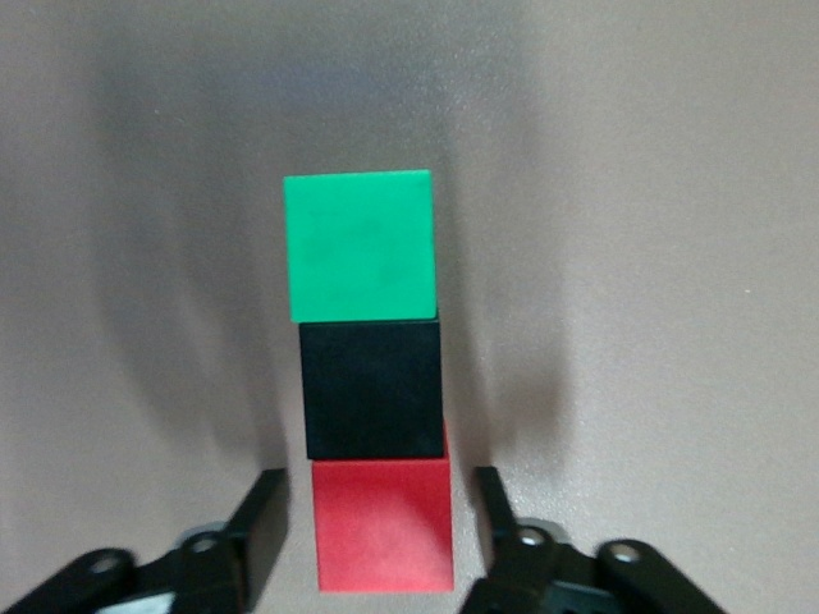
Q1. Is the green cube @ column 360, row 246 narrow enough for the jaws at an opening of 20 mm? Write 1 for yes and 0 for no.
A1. 0

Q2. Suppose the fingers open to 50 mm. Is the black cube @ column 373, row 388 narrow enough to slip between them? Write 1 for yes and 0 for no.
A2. 1

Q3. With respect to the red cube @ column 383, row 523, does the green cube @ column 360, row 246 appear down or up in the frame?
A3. up

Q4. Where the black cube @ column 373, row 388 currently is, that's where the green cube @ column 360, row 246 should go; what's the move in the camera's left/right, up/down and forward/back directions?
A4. right: 3 mm / down: 32 mm / forward: 4 mm

